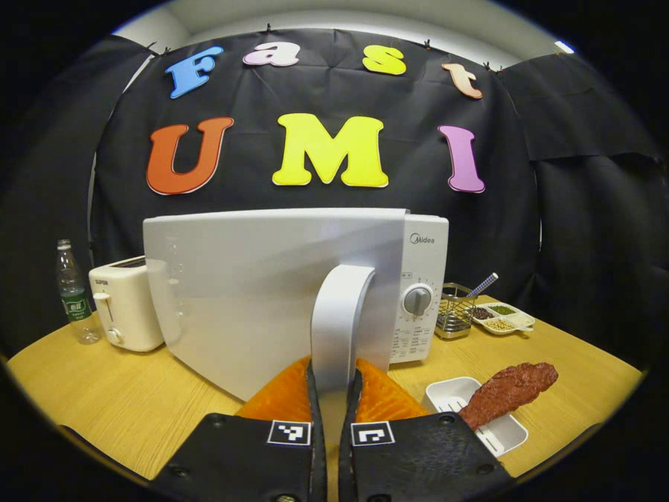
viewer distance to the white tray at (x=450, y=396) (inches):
8.2
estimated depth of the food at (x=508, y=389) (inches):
5.9
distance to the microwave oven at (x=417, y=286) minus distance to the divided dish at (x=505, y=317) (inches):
-5.1
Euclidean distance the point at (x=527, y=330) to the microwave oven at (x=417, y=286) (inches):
12.2
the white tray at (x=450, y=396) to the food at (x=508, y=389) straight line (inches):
3.1
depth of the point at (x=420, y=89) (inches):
26.3
